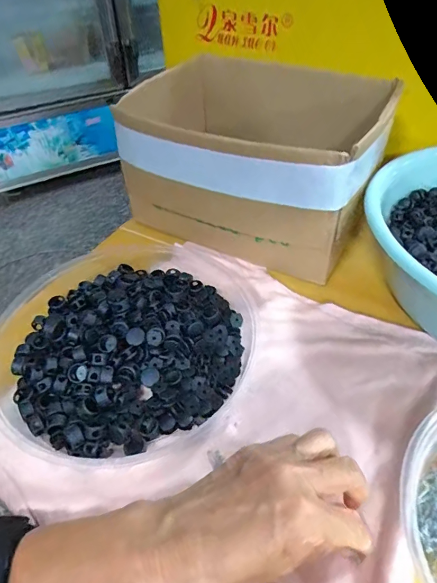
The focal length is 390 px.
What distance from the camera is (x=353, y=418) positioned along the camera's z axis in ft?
1.052

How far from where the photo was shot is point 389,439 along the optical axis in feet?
1.002

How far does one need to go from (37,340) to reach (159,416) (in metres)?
0.139

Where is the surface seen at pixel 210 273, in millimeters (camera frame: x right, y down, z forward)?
(-9, -20, 442)

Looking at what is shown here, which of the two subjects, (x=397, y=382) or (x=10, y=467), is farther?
(x=397, y=382)

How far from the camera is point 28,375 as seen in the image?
33.6 cm

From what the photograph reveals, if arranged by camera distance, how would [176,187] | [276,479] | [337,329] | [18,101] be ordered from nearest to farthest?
[276,479] < [337,329] < [176,187] < [18,101]

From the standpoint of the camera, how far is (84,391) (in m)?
0.324

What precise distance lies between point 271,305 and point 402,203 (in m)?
0.187

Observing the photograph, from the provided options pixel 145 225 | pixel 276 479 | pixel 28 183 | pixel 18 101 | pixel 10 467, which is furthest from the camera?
pixel 28 183

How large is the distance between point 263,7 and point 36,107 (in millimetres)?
942

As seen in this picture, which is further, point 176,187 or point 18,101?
point 18,101

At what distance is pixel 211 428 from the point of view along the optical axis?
319mm

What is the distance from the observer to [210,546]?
209 mm

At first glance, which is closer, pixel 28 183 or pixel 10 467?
pixel 10 467

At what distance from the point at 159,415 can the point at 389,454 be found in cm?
18.0

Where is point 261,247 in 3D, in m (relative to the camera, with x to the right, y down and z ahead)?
(0.048, -0.049, 0.440)

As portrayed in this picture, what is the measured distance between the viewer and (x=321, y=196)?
1.166ft

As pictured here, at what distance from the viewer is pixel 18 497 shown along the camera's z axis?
0.289 m

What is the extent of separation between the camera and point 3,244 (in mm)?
1295

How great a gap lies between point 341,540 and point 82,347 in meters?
0.245

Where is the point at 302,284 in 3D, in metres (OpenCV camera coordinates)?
(0.093, -0.007, 0.437)

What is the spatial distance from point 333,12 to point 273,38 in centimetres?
9.6
